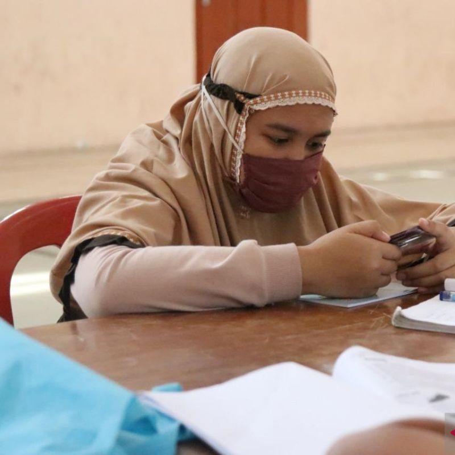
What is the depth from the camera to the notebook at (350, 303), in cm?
220.9
